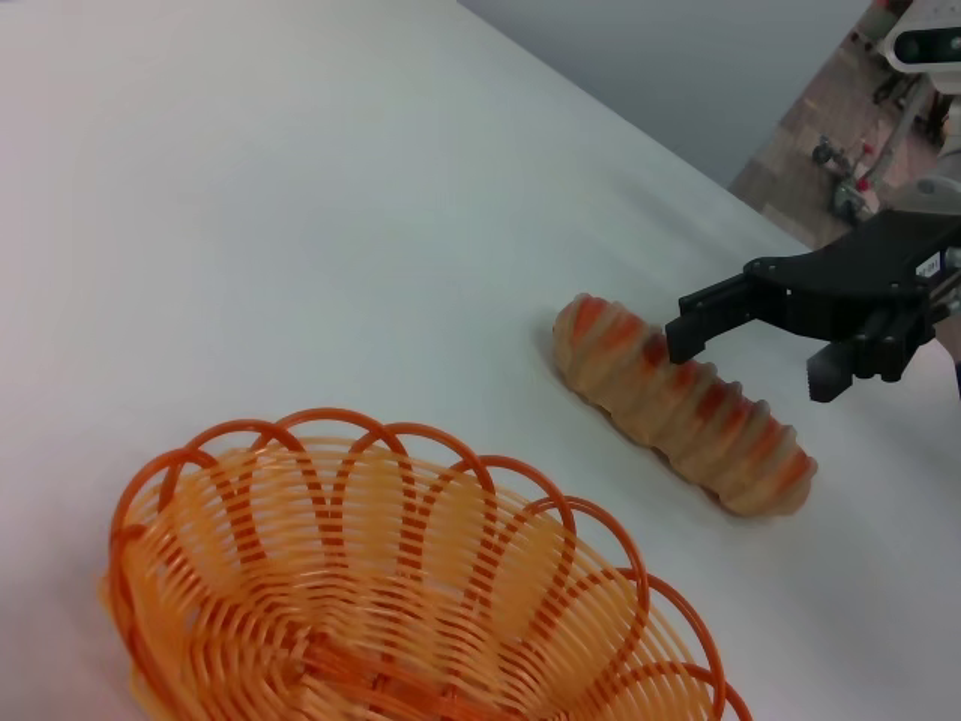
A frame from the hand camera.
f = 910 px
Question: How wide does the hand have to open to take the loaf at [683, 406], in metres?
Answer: roughly 0.046 metres

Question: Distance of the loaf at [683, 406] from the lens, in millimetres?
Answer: roughly 401 millimetres

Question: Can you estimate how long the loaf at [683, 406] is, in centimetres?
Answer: roughly 13.7 centimetres

